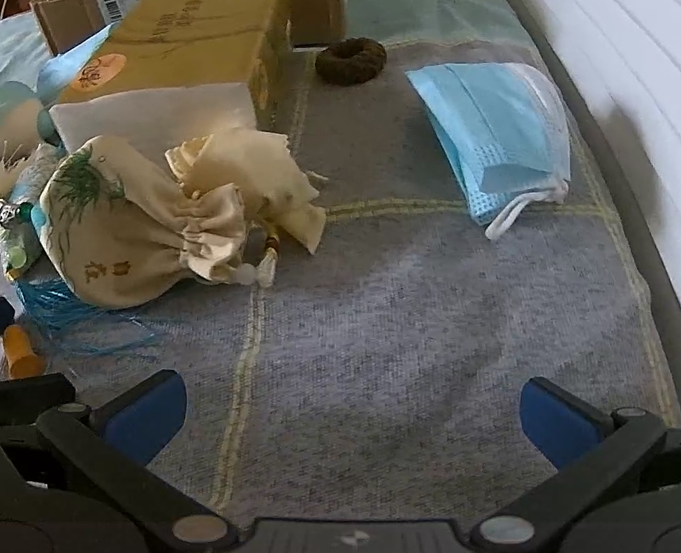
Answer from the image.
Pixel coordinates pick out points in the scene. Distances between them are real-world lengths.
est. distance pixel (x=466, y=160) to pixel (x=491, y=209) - 2.2 centimeters
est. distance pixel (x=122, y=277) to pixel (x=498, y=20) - 30.9 centimeters
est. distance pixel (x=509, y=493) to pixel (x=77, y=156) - 18.3 centimeters
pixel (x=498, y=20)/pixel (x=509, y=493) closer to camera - pixel (x=509, y=493)
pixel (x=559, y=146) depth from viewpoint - 19.4 centimeters
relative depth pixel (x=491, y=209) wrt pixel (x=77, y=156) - 3.3 centimeters
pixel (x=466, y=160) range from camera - 19.6 centimeters
